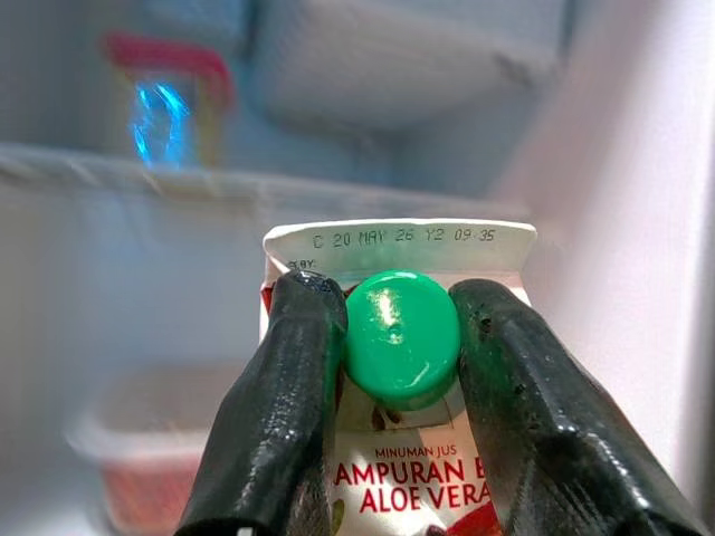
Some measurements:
What is the Euclidean distance between the spot at pixel 638,22 and the spot at pixel 549,22? I need it in inches. A rough figure will do. Don't use digits.
Answer:
two inches
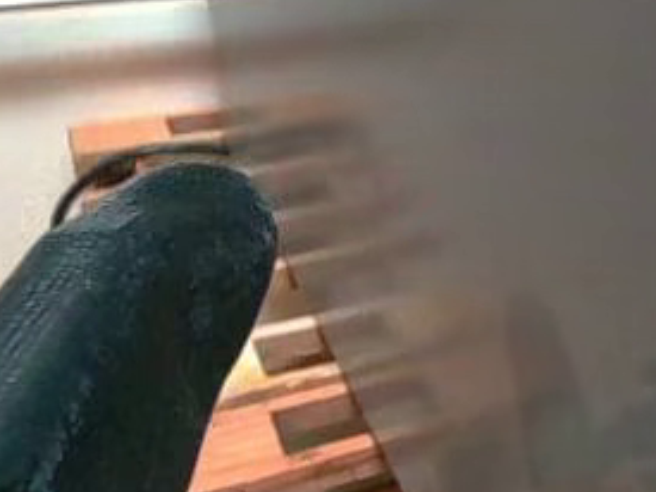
What is the Euclidean distance between the spot at pixel 72,275 and the spot at pixel 65,111? I need it in inches. A rough figure will do. Don't use digits.
Answer:
nineteen inches
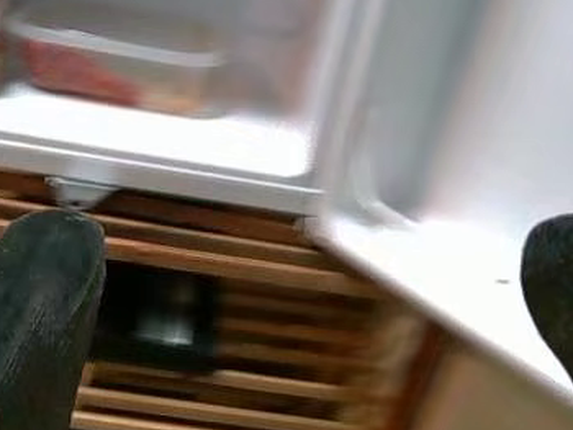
What is the Euclidean distance between the spot at pixel 239,255 and the spot at pixel 197,146? I need it in inches. A rough figure will do. Don't use digits.
Answer:
four inches
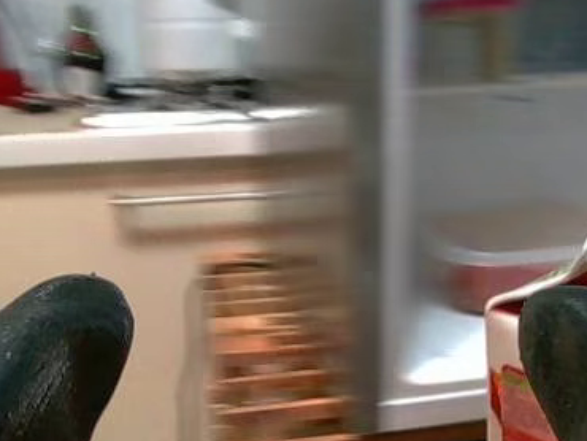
What is the Euclidean distance between the spot at pixel 175,59 and the spot at pixel 83,295? I need it in inches. A rough figure will do. Don't use digits.
Answer:
forty-one inches
